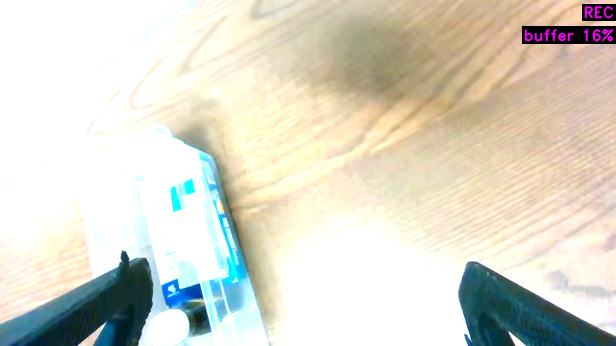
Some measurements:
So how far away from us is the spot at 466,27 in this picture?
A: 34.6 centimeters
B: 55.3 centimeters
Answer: A
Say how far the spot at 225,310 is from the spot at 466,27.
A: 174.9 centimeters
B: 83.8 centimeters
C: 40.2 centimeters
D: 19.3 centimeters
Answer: C
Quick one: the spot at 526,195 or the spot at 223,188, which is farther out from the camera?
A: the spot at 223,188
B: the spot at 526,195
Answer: A
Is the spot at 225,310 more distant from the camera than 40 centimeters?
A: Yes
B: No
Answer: B
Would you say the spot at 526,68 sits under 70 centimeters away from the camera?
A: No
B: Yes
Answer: B
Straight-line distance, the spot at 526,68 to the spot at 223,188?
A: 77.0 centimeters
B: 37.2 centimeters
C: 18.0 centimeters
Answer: B
